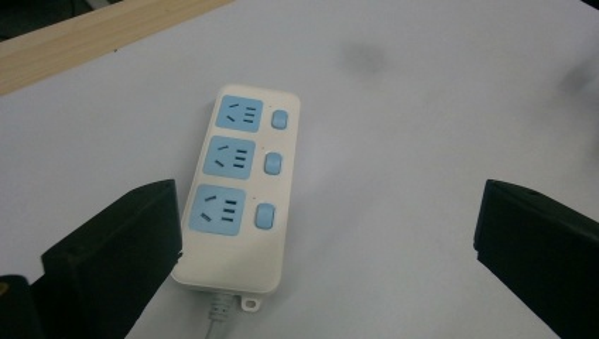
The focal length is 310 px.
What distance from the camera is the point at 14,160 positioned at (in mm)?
238

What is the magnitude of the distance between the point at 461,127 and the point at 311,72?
6.55 inches

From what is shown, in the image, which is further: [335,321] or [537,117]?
[537,117]

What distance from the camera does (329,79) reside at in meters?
0.32

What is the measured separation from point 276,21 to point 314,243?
261 mm

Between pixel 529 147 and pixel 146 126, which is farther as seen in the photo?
pixel 529 147

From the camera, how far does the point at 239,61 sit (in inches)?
12.52

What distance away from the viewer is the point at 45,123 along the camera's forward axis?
10.08 inches

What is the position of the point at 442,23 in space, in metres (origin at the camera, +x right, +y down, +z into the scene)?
(0.191, -0.192, 0.399)

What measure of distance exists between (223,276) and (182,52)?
0.23 m

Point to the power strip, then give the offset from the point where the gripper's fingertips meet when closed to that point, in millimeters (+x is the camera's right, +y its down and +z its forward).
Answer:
(240, 187), offset (-52, 6, 108)

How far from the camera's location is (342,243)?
24.1 centimetres

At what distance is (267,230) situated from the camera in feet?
0.68

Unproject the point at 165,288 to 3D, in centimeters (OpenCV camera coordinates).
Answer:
(-9.0, 8.2, 20.8)

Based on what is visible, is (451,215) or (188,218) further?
(451,215)

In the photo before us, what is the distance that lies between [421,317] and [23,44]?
462 mm

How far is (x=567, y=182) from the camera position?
0.30 meters

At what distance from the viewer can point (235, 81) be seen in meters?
0.30
